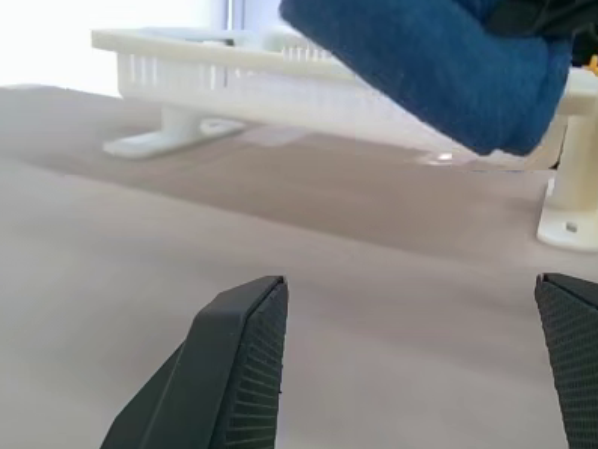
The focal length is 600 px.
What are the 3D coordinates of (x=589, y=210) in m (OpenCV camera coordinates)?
(0.219, -0.011, 0.427)

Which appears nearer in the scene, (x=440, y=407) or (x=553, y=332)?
(x=553, y=332)

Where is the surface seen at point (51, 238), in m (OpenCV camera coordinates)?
(-0.136, 0.008, 0.344)

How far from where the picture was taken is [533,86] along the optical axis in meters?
0.199

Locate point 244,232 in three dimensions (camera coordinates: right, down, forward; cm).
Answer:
(-3.2, 0.5, 37.0)

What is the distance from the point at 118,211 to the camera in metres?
0.395

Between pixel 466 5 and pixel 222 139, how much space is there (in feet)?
1.410

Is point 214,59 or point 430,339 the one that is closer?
point 430,339

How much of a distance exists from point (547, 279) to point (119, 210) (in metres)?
0.339

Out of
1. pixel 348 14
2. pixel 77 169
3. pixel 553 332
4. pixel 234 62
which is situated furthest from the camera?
pixel 77 169

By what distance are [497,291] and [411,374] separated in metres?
0.104

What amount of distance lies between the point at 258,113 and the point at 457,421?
0.258 metres

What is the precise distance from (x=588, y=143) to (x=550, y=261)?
4.11 inches

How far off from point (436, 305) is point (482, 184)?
0.819 feet

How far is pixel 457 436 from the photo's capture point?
188 millimetres

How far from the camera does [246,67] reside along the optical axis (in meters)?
0.385

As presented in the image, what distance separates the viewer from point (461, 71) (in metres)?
0.192

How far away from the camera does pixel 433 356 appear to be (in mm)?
236

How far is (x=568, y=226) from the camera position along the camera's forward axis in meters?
0.404

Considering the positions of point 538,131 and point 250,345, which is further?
point 538,131

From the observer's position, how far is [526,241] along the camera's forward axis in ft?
1.245

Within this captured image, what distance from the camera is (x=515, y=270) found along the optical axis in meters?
0.333

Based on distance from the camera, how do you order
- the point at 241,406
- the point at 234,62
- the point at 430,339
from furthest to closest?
1. the point at 234,62
2. the point at 430,339
3. the point at 241,406
